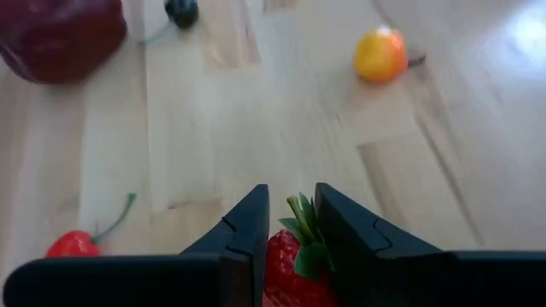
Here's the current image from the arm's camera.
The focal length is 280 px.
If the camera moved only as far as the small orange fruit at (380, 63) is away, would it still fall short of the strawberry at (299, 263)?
no
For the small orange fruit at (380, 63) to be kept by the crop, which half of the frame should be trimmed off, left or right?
left
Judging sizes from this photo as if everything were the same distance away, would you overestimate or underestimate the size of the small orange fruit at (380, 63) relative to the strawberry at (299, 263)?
underestimate
